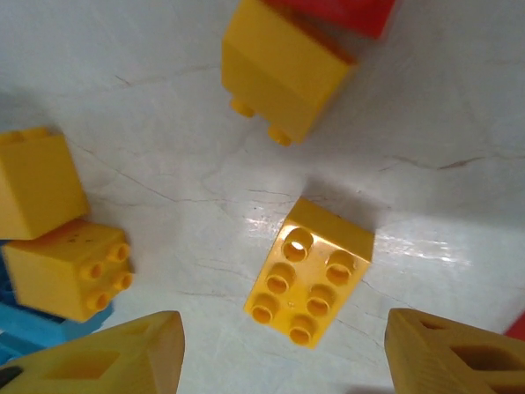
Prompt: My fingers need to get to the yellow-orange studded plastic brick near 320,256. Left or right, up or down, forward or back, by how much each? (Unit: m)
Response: 0.013 metres right, 0.003 metres up, 0.029 metres forward.

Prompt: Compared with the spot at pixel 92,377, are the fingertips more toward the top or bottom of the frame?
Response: Top.

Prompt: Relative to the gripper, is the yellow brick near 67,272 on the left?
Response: Yes.

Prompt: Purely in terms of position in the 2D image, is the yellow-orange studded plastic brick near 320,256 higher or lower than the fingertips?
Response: Higher.

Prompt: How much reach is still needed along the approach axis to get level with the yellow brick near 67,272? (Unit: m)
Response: ~0.046 metres.

